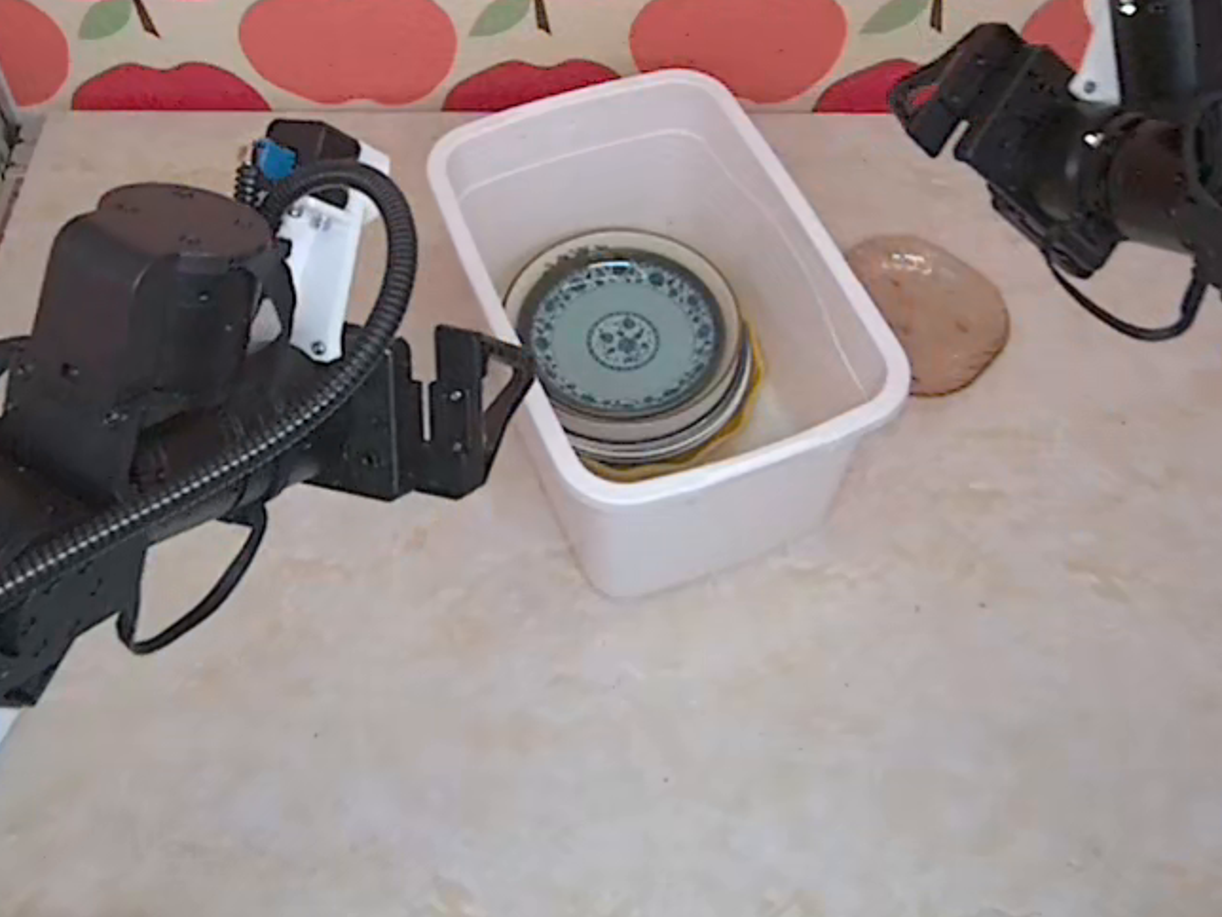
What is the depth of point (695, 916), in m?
0.824
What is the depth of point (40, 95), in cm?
125.6
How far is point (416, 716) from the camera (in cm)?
90.8
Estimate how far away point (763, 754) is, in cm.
88.9
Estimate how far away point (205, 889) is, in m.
0.838
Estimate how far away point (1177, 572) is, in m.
0.969
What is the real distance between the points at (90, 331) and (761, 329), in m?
0.686
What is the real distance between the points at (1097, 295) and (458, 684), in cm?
59.6
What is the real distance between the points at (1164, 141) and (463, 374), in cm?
30.0
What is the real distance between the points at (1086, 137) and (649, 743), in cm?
49.6
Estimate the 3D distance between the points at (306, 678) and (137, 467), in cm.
50.3
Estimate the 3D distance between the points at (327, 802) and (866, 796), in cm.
33.6
